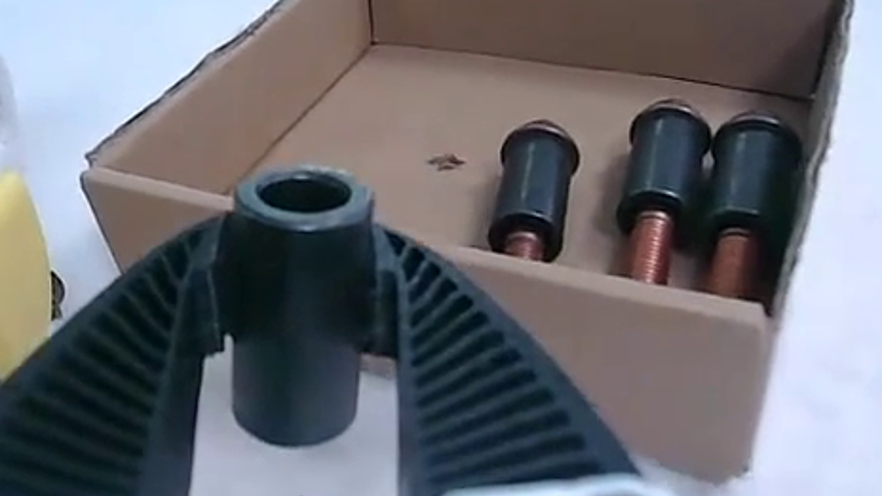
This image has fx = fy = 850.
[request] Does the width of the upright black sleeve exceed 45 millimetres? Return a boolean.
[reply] False
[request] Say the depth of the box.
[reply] ~155 millimetres
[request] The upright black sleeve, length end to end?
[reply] ~39 millimetres
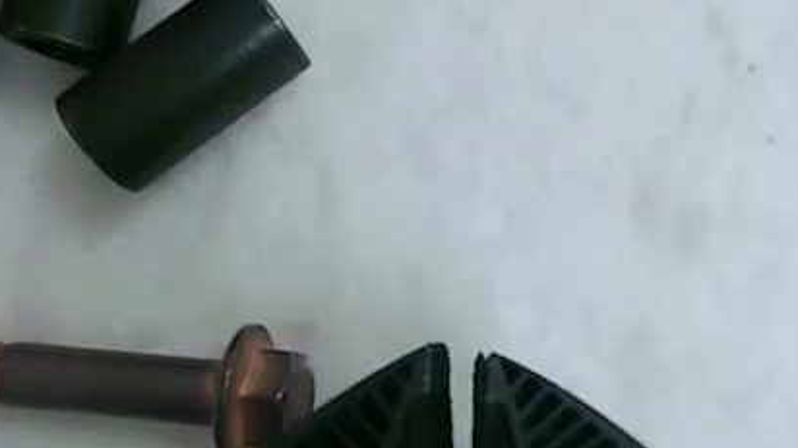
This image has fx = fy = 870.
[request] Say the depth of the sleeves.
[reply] ~131 millimetres
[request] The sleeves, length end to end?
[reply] ~35 millimetres
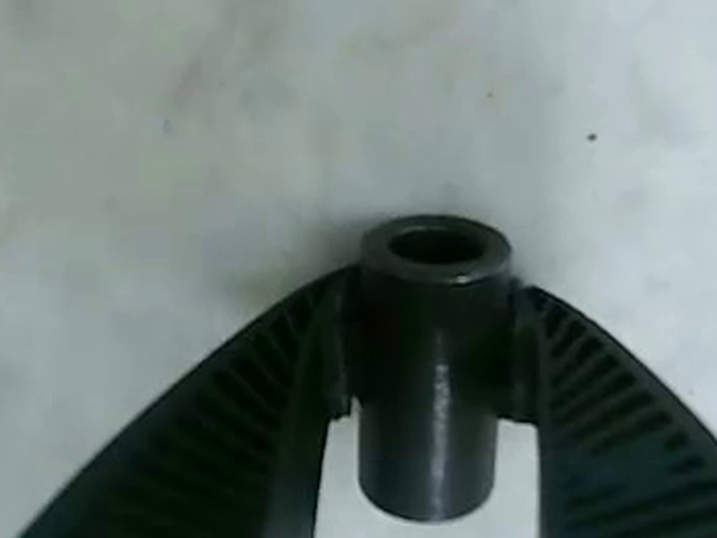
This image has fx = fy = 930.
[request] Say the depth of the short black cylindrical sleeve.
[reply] ~111 millimetres
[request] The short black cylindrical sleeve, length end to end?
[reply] ~38 millimetres
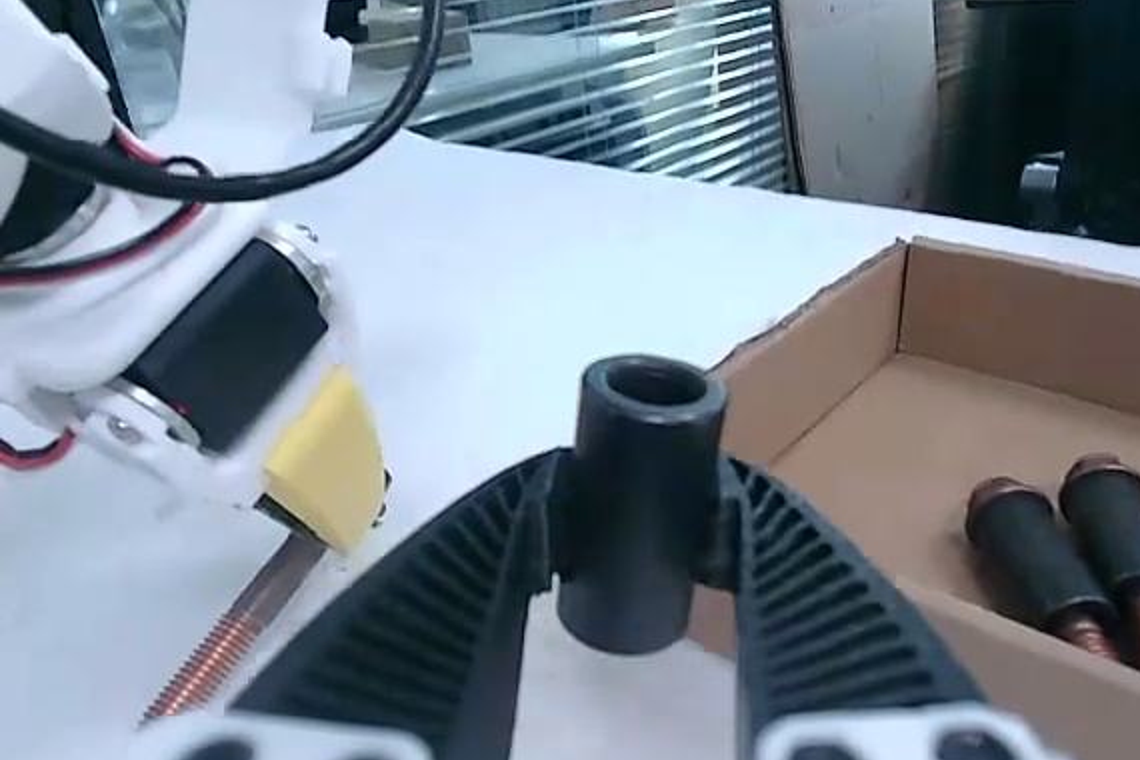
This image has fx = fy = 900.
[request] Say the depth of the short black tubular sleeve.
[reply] ~112 millimetres
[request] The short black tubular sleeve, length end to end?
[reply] ~41 millimetres
